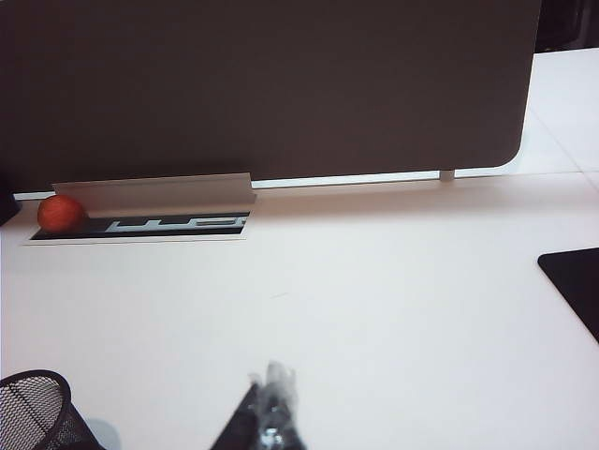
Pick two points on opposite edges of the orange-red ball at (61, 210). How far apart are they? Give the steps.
True size: about 6.2 cm
Edge pixels: (61, 195), (61, 232)
Apparent size = 232 - 195 = 37 px
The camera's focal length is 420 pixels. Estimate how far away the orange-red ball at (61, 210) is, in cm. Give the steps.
Depth = focal length * true size / apparent size = 420 * 6.2 / 37 = 70.4 cm
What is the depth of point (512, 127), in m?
0.632
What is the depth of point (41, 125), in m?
0.727
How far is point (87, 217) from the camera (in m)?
0.759
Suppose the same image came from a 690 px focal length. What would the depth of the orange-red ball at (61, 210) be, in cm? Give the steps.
Depth = focal length * true size / apparent size = 690 * 6.2 / 37 = 115.6 cm
